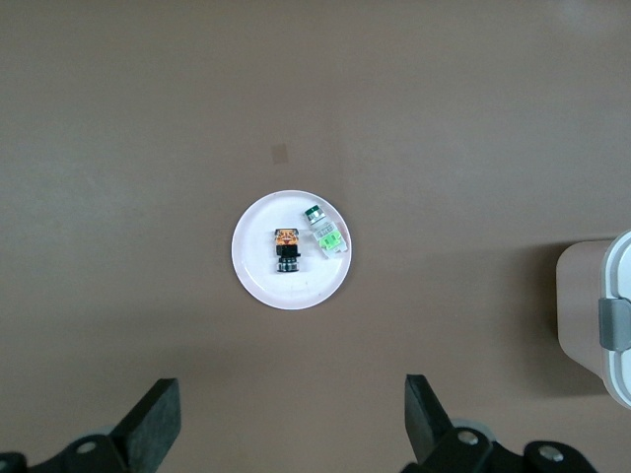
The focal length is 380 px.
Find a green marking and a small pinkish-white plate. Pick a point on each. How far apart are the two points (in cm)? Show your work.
Green marking: pixel (325, 233), depth ≈ 57.9 cm
Small pinkish-white plate: pixel (289, 295), depth ≈ 60.8 cm
Gap in the image plane ≈ 11.4 cm
Depth gap = 60.8 - 57.9 = 2.9 cm
Total distance = √(gap in the image plane² + depth gap²) = √(11.4² + 2.9²) = 11.8 cm
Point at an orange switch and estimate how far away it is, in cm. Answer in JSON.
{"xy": [286, 248], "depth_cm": 58.0}
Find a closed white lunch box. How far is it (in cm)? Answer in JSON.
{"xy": [592, 315], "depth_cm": 52.3}
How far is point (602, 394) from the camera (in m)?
0.633
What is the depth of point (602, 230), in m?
0.622
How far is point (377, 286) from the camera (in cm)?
61.5
